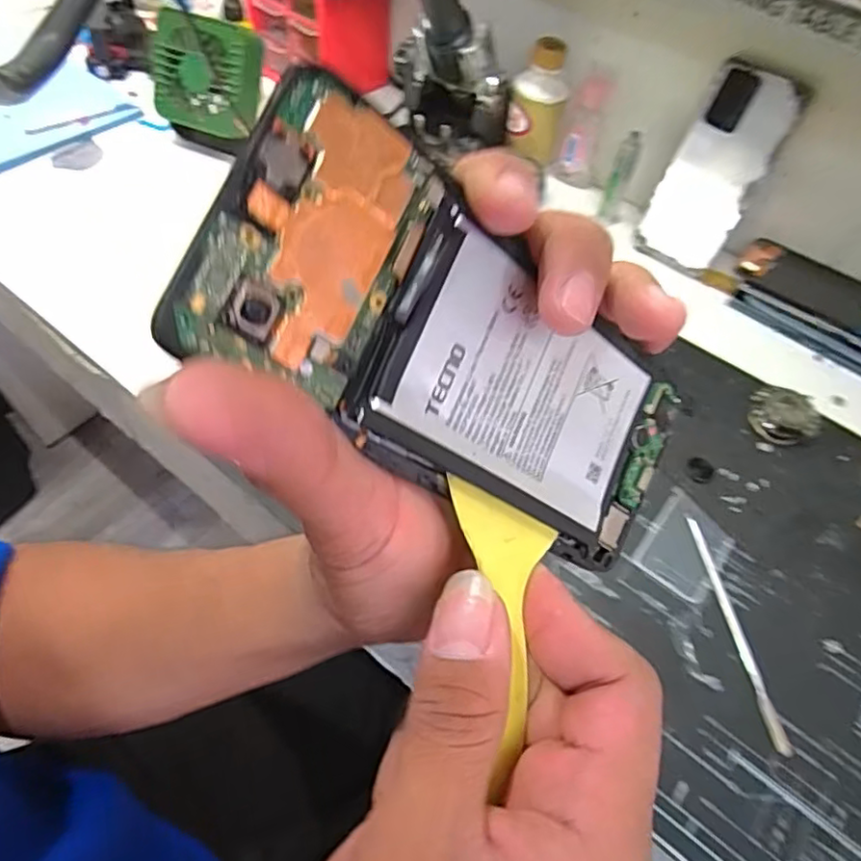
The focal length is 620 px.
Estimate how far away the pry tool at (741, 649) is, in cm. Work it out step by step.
Edge pixels: (687, 516), (788, 758)
Physical size across the view ≈ 16.3 cm
Size in pixels = √((788 - 687)² + (758 - 516)²) = 262 px
Distance = focal length · physical size / size in pixels = 620 · 16.3 / 262 = 38.6 cm
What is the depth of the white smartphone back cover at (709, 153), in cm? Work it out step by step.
Edge pixels: (772, 73), (671, 262)
Physical size across the view ≈ 18.4 cm
Size in pixels = √((772 - 671)² + (262 - 73)²) = 214 px
Distance = focal length · physical size / size in pixels = 620 · 18.4 / 214 = 53.3 cm
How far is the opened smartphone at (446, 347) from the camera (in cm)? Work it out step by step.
Edge pixels: (212, 202), (667, 440)
Physical size across the view ≈ 13.8 cm
Size in pixels = √((667 - 212)² + (440 - 202)²) = 513 px
Distance = focal length · physical size / size in pixels = 620 · 13.8 / 513 = 16.7 cm
